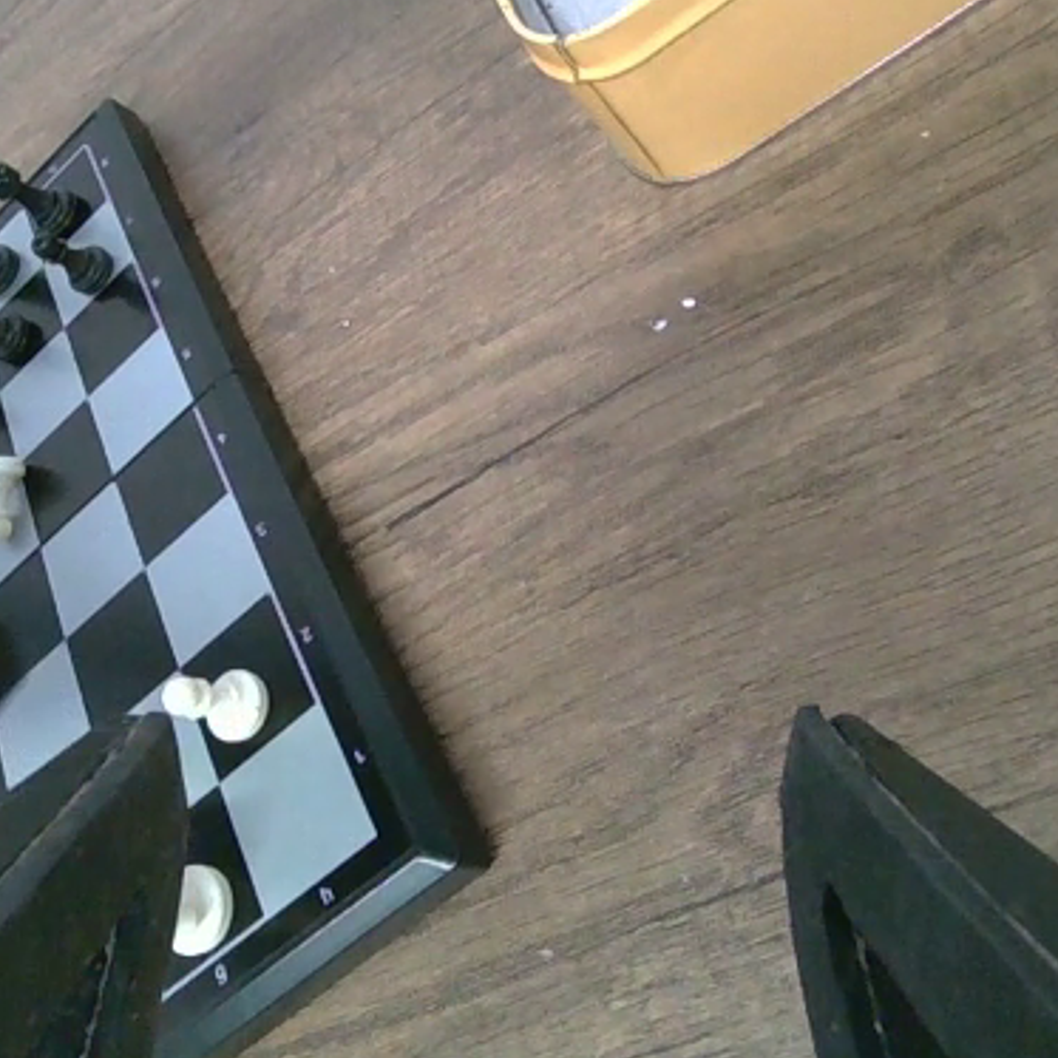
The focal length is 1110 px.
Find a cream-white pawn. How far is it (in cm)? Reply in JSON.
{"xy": [231, 704], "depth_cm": 25.0}
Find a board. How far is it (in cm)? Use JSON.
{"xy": [174, 543], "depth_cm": 28.8}
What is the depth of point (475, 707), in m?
0.244
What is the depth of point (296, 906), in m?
0.231
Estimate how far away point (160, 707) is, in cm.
27.0
